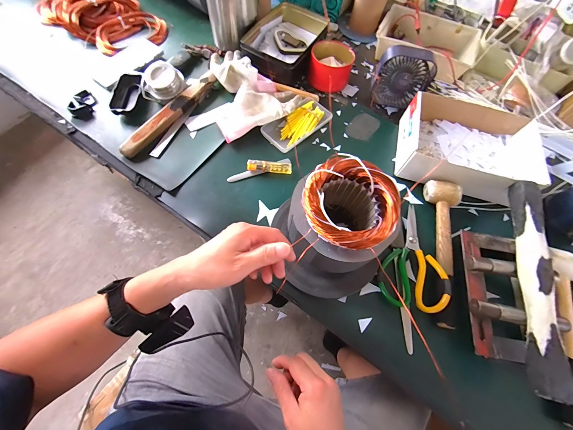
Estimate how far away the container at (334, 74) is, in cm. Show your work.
Opposite edges: (331, 40), (331, 93)
True size ≈ 12.9 cm
Size in pixels = 93 − 40 = 53 px
Focal length ≈ 250 px
Distance from the camera = focal length × true size / size in pixels = 250 × 12.9 / 53 = 60.8 cm
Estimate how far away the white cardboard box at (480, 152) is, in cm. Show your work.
Opposite edges: (397, 129), (548, 170)
True size ≈ 31.9 cm
Size in pixels = √((548 − 397)² + (170 − 129)²) = 156 px
Distance from the camera = focal length × true size / size in pixels = 250 × 31.9 / 156 = 51.1 cm
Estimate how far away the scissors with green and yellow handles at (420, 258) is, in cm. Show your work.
Opposite edges: (414, 210), (400, 306)
True size ≈ 16.7 cm
Size in pixels = √((414 − 400)² + (306 − 210)²) = 97 px
Distance from the camera = focal length × true size / size in pixels = 250 × 16.7 / 97 = 43.0 cm
